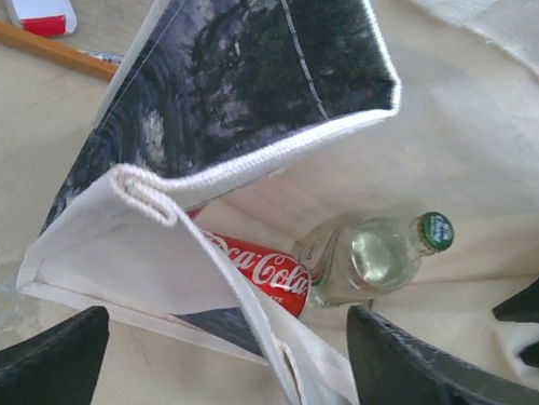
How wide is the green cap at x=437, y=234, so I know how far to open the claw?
2.3 cm.

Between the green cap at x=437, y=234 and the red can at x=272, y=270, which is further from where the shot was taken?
The red can.

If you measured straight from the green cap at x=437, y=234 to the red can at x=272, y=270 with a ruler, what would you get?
12.5 cm.

